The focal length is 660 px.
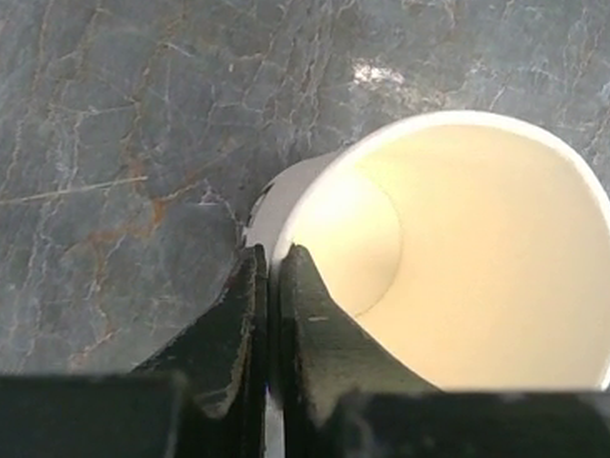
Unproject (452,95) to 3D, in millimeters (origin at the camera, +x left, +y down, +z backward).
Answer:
(-58, -52, -255)

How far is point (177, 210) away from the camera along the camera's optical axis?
0.246 meters

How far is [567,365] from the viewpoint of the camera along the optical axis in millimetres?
155

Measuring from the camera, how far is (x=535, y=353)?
164 millimetres

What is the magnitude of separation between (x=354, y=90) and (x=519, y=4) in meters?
0.075

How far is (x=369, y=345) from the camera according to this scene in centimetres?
9.2

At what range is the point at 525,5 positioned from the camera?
0.835 ft

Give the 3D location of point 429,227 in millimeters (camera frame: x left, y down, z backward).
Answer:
(-41, -1, -219)

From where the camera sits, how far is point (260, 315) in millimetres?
103

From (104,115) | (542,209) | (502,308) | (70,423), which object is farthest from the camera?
(104,115)

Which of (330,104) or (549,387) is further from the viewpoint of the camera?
(330,104)

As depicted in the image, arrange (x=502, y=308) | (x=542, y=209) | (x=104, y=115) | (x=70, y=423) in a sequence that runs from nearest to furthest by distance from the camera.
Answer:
(x=70, y=423) < (x=542, y=209) < (x=502, y=308) < (x=104, y=115)

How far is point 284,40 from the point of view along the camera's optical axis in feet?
0.798

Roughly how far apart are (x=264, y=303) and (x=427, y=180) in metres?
0.098

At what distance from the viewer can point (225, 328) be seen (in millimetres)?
97

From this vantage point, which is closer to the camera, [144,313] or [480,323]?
[480,323]

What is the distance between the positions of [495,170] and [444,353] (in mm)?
60

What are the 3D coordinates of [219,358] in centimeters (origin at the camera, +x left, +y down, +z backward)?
(1.1, 1.7, -8.5)

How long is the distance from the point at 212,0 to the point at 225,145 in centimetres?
5.4

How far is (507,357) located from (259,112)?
127 mm

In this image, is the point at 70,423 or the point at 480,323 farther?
the point at 480,323

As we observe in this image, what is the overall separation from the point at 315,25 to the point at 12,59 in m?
0.113

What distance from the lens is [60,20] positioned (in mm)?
231
